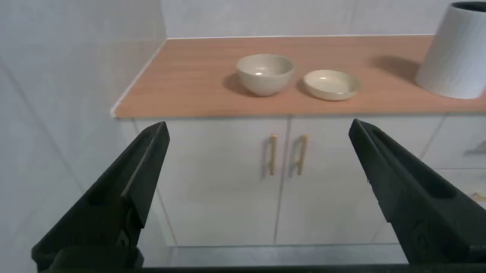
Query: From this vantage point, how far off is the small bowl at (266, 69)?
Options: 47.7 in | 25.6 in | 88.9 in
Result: 25.6 in
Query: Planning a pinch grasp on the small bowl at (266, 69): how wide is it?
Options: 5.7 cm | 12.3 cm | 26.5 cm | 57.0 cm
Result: 12.3 cm
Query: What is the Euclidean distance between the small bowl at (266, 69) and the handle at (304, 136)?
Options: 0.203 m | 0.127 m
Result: 0.203 m
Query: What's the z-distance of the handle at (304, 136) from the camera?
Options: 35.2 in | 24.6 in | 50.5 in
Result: 24.6 in
